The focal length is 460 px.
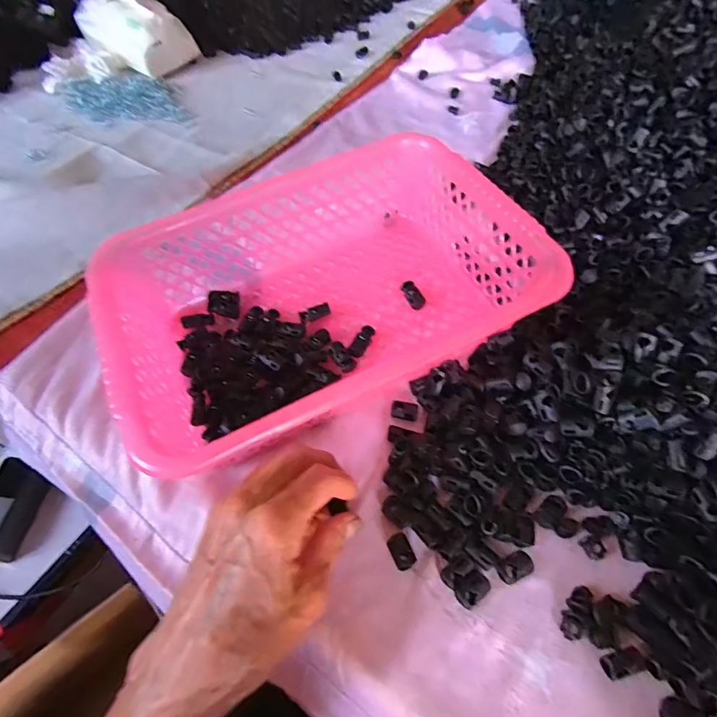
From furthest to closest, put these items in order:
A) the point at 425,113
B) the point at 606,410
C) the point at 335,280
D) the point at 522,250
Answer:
1. the point at 425,113
2. the point at 335,280
3. the point at 522,250
4. the point at 606,410

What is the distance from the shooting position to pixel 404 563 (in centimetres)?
27.4

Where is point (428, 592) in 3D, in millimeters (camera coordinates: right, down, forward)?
(41, 137, 268)

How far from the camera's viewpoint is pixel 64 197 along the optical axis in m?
0.461

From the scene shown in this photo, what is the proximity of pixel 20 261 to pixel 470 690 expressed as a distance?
0.515m

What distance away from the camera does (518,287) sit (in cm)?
34.9

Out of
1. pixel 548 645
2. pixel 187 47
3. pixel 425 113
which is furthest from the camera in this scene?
pixel 187 47

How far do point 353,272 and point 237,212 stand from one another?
112 millimetres

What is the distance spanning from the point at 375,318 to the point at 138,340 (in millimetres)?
184

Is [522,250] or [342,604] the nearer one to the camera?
[342,604]

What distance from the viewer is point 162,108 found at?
601 millimetres

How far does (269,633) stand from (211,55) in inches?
30.42

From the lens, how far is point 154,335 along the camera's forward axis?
0.357 metres

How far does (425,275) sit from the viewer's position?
0.411 m

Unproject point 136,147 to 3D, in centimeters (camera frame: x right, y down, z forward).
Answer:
(-27.2, -25.9, 56.1)

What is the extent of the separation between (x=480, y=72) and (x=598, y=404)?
52.8cm

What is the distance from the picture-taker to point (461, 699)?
23.7 centimetres

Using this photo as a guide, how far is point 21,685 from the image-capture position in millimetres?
545

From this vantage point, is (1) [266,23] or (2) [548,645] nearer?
(2) [548,645]

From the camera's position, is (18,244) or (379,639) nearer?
(379,639)

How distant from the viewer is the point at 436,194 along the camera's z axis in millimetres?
412

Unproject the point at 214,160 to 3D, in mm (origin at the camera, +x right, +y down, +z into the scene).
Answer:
(-161, -221, 511)

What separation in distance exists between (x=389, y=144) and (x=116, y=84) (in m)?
0.472
